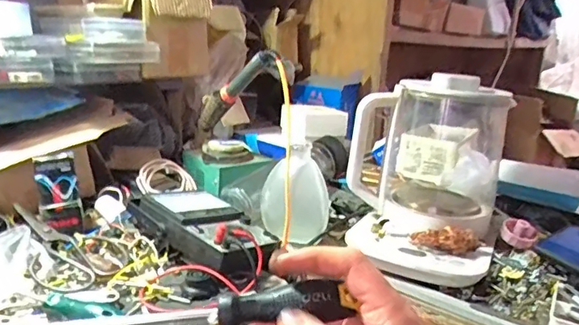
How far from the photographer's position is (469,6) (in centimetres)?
152.6

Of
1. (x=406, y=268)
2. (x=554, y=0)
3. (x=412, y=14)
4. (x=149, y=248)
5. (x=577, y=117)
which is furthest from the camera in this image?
(x=577, y=117)

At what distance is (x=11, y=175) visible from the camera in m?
0.69

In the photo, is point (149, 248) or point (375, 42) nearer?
point (149, 248)

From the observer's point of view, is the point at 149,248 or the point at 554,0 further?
the point at 554,0

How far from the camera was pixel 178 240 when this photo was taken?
24.11 inches

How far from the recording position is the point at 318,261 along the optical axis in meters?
0.32

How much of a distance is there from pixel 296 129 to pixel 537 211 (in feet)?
1.29

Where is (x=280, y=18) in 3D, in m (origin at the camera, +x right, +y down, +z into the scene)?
(-0.021, -0.320, 1.131)

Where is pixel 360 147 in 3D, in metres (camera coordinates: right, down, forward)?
(0.092, -0.019, 0.656)

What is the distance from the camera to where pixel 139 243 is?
2.142 feet

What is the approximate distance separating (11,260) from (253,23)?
2.278 feet

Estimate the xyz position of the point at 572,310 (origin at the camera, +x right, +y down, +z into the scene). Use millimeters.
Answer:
(274, 144, 491)

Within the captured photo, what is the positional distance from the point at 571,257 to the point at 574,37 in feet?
6.45

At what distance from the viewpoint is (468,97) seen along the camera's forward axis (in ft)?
1.94

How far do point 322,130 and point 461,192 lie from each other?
0.837ft

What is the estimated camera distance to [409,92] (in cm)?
63.0

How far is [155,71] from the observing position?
79.4cm

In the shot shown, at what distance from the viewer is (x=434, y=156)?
76.3 cm

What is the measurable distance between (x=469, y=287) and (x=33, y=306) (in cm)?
46.3

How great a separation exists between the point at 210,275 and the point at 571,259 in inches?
15.66

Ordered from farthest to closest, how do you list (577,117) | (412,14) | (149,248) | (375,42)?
1. (577,117)
2. (412,14)
3. (375,42)
4. (149,248)
